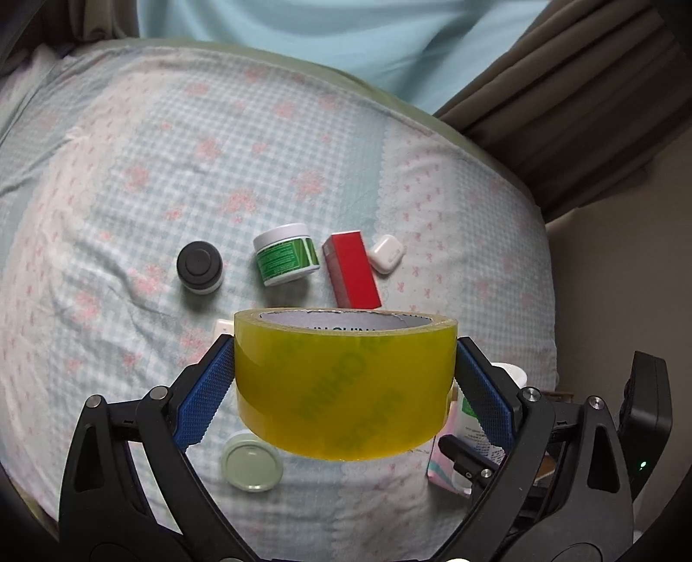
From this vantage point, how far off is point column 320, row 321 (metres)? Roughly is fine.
about 0.15 metres
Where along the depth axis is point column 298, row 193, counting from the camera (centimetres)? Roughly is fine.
about 37 centimetres
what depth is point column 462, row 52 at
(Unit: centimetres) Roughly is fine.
about 55 centimetres
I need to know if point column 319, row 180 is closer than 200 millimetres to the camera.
no
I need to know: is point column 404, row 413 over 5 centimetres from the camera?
yes
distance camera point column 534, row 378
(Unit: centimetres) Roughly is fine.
about 46 centimetres
